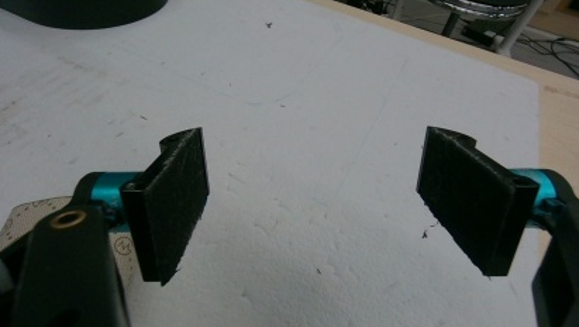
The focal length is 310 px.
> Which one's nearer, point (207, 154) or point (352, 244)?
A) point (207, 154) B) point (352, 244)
B) point (352, 244)
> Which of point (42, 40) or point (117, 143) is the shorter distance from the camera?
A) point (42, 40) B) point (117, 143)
B) point (117, 143)
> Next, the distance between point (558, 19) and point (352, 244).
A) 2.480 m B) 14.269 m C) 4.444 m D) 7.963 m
A) 2.480 m
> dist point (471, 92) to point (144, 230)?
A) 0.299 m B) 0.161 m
A) 0.299 m
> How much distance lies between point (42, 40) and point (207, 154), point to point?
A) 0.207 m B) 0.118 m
A) 0.207 m
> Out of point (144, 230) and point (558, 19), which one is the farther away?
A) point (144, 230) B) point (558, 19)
B) point (558, 19)
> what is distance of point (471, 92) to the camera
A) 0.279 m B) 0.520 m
A) 0.279 m
